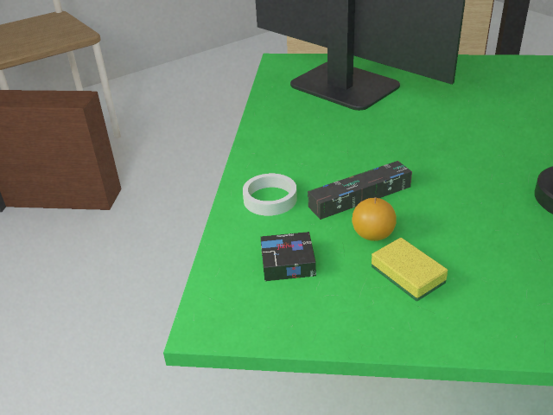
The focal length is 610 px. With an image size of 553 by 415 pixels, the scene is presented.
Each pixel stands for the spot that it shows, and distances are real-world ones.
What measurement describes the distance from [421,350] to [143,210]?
1.624m

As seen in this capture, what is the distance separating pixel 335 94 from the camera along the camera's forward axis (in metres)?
1.370

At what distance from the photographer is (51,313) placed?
1.854m

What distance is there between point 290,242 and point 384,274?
15.1 cm

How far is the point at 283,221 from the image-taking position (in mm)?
1021

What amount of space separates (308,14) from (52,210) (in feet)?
4.420

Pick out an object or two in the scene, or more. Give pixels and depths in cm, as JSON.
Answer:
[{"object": "box", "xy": [288, 256], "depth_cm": 90.7}, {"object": "monitor", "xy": [371, 37], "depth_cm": 130.3}, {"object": "sponge", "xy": [409, 269], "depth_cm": 87.3}]

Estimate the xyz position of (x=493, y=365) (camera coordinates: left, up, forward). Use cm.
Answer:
(-27.6, -20.0, 76.2)

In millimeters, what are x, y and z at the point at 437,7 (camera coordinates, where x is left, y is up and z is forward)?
(-311, 386, 1162)

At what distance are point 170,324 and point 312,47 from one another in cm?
127.6

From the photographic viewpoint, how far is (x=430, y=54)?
122.1cm

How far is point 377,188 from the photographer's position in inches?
41.12

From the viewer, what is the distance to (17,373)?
5.501 ft

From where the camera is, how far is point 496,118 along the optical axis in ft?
4.170

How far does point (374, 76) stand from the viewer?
1.438 meters
